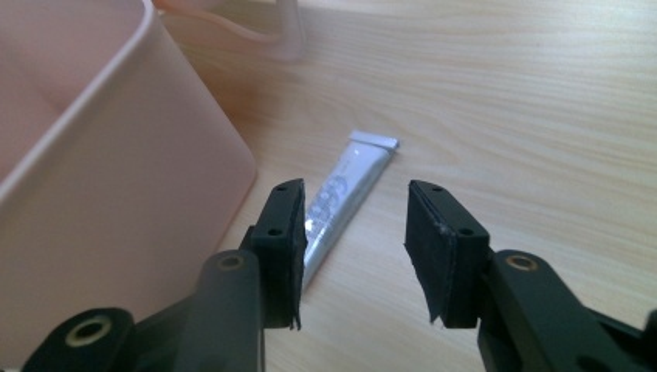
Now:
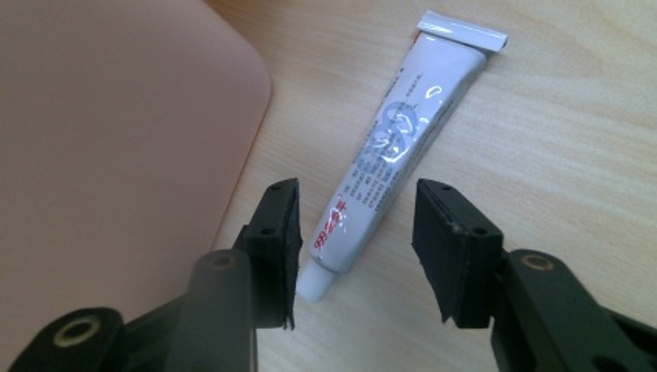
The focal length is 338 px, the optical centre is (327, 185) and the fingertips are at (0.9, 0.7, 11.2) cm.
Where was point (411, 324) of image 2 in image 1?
[364, 351]
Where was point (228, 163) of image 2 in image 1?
[219, 216]
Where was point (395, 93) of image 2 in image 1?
[334, 171]
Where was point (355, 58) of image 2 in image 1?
[312, 156]
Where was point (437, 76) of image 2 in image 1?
[359, 161]
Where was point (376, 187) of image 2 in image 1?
[321, 228]
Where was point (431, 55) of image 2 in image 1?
[356, 150]
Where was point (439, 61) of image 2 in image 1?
[360, 153]
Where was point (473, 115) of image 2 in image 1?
[386, 188]
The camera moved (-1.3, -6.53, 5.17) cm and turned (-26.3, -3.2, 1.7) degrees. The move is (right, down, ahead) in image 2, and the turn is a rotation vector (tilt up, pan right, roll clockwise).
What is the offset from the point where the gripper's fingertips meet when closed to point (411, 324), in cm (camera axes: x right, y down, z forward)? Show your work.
In image 1: (364, 351)
Lens distortion: small
Corrected for the turn = (364, 351) rotated by (26.3, 3.2, -1.7) degrees = (381, 183)
Disparity in y = 183 - 324 = -141 px
Pixels from centre = 183 - 185 = -2 px
Depth = (focal length · move down - pixels from centre · move ahead) / disparity = (338 · (-6.53) - (-2) · 5.17) / (-141) = (-2207.14 - (-10.34)) / (-141) = -2196.8 / (-141) = 15.6 cm
Right of the camera = (x - centre x) · depth / focal length = (411 - 327) · 15.6 / 338 = 3.9 cm
Down from the camera = (y - centre y) · depth / focal length = (324 - 185) · 15.6 / 338 = 6.4 cm
Offset = (right, down, depth) - fingertips = (3.9, 6.4, 15.6) - (0.9, 0.7, 11.2) = (3.0, 5.7, 4.4) cm
If I closed now, would that point be between the fingertips? no
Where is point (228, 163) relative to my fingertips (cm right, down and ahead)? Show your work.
In image 1: (219, 216)
Lens distortion: small
Corrected for the turn = (219, 216) rotated by (26.3, 3.2, -1.7) degrees = (232, 59)
Disparity in y = 59 - 163 = -104 px
Pixels from centre = 59 - 185 = -126 px
Depth = (focal length · move down - pixels from centre · move ahead) / disparity = (338 · (-6.53) - (-126) · 5.17) / (-104) = (-2207.14 - (-651.42)) / (-104) = -1555.72 / (-104) = 15.0 cm
Right of the camera = (x - centre x) · depth / focal length = (228 - 327) · 15.0 / 338 = -4.4 cm
Down from the camera = (y - centre y) · depth / focal length = (163 - 185) · 15.0 / 338 = -1.0 cm
Offset = (right, down, depth) - fingertips = (-4.4, -1.0, 15.0) - (0.9, 0.7, 11.2) = (-5.3, -1.7, 3.8) cm
If I closed now, would that point be between the fingertips? no
